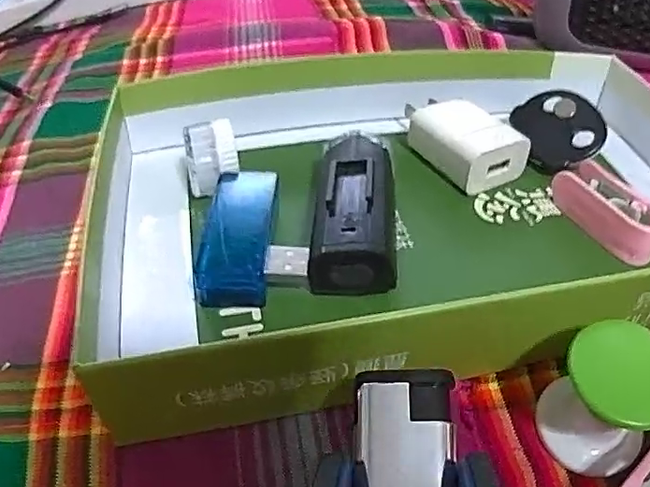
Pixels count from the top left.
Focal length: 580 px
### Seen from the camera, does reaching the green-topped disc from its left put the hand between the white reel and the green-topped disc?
yes

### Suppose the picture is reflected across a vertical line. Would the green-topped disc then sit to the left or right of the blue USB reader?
left

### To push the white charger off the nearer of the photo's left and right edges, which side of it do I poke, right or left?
left

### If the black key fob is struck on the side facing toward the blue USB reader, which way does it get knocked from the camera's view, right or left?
right

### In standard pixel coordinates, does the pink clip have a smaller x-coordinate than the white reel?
no

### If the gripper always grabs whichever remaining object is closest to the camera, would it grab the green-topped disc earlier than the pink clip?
yes

